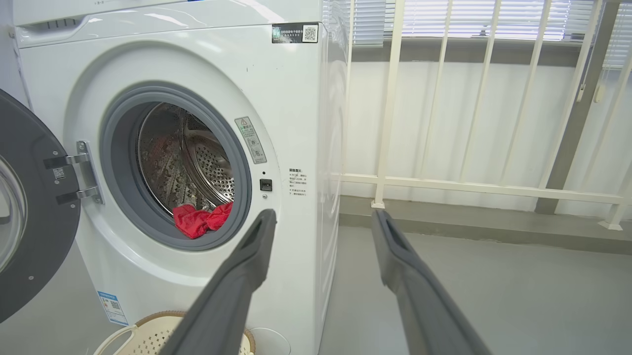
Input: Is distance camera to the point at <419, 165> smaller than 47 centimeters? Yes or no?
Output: no
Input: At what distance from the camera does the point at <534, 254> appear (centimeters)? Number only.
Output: 90.7
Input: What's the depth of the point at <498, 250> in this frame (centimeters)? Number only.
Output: 93.8
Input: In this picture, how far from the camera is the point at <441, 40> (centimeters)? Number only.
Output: 98.8
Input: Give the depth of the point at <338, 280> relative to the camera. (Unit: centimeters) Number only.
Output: 79.1
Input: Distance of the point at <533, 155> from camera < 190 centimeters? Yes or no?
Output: yes
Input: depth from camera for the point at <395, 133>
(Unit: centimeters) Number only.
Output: 112.9
